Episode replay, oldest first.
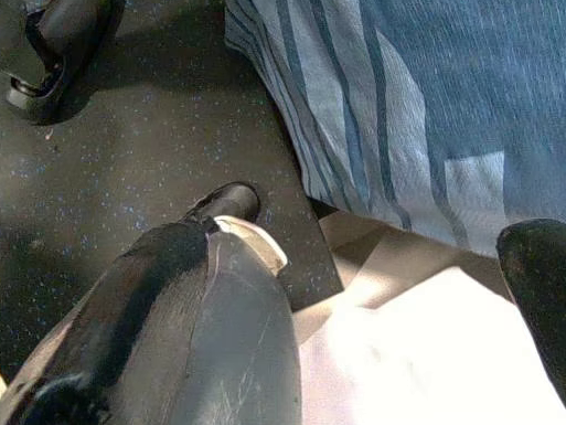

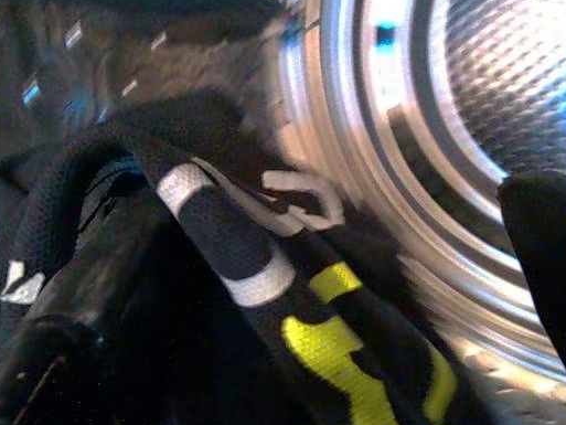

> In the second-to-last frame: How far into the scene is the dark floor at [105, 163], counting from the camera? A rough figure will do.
61 cm
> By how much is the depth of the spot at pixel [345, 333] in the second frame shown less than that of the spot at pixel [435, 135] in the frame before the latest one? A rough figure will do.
17 cm
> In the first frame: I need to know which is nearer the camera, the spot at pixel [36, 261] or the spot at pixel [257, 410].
the spot at pixel [257, 410]
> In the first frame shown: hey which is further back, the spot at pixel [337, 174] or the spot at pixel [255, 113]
the spot at pixel [255, 113]
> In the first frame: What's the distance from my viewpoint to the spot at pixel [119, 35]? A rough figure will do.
58 cm
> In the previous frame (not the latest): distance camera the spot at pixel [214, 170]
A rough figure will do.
63 cm
